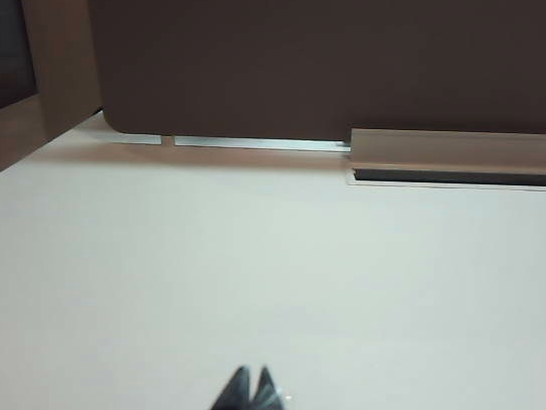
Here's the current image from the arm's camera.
From where the picture was taken, the grey divider panel near <320, 51> is about 714 millimeters away.
From the camera's viewpoint, the farther of the spot at pixel <203, 261> and the spot at pixel <174, 337> is the spot at pixel <203, 261>.
Measured from the camera, the spot at pixel <367, 262> is 467 millimeters away.
Of the spot at pixel <156, 124> and the spot at pixel <267, 272>, the camera is closer to the spot at pixel <267, 272>.
From the viewpoint of this photo, the spot at pixel <179, 63> is 739 millimeters away.
From where the picture was taken, the spot at pixel <498, 285> is about 430 millimeters away.
